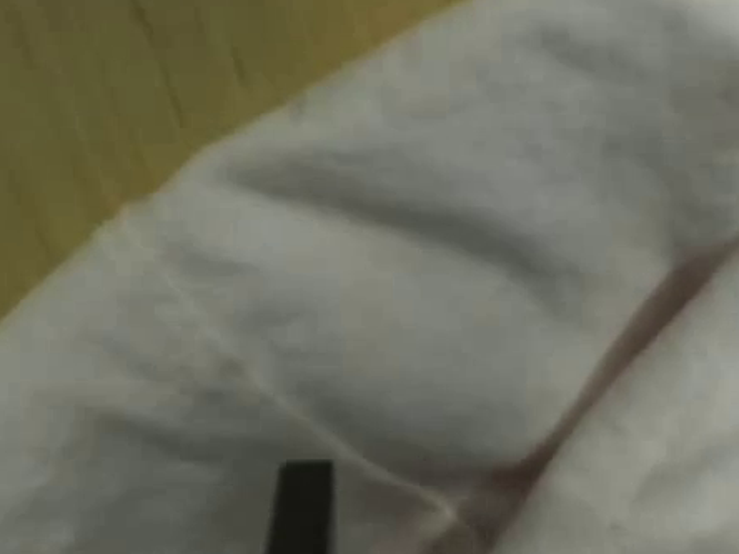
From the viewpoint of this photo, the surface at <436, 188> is 6.4 in away.
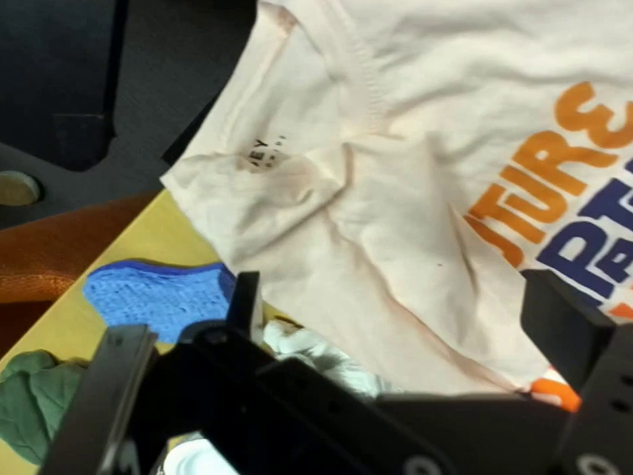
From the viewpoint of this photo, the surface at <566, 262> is 10.4 in away.
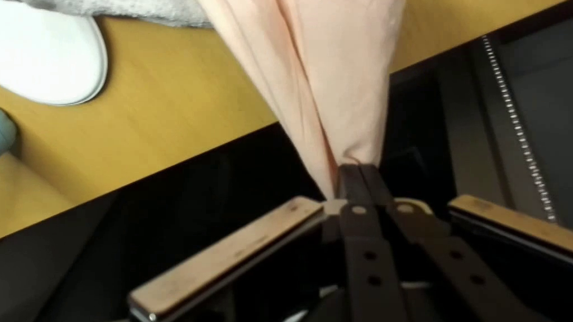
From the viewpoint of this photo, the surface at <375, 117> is 6.9 in away.
